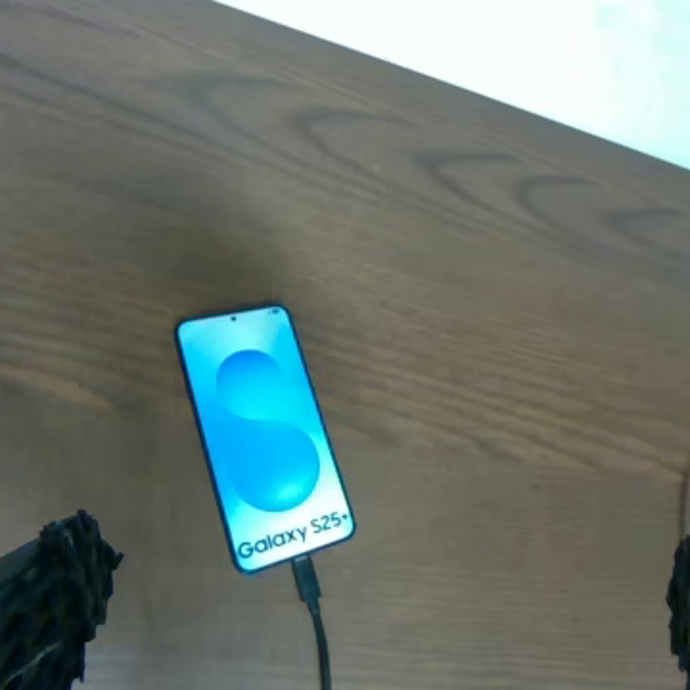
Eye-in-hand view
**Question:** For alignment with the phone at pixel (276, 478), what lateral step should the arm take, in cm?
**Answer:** Left 6.7 centimetres.

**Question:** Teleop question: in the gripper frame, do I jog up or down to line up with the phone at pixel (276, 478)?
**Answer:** Down.

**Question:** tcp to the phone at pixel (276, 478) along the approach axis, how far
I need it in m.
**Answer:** Roughly 0.225 metres.

